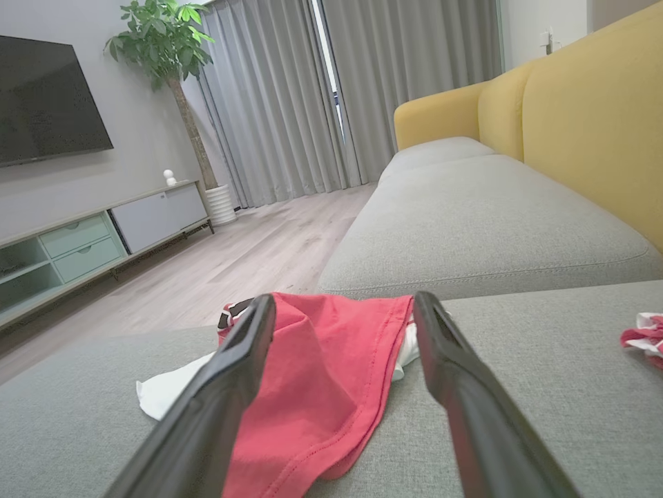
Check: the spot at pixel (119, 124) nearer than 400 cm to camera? yes
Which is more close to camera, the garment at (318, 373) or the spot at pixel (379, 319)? the garment at (318, 373)
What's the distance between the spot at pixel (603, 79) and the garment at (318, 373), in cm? 82.7 cm
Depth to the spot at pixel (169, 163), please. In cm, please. 318.3 cm
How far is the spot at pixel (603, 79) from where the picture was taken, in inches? 26.6 in
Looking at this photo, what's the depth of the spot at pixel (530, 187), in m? 0.799 m
